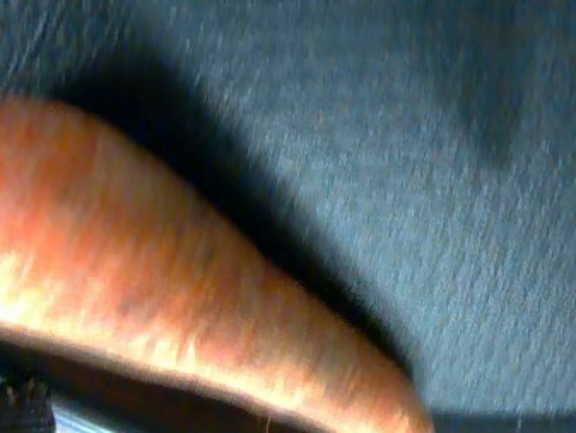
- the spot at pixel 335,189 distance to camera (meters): 0.106
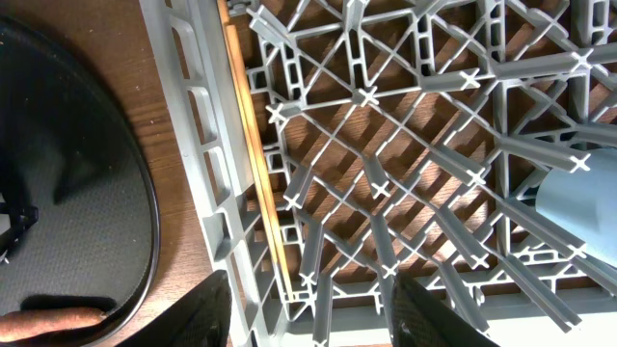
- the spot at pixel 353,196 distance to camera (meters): 0.282
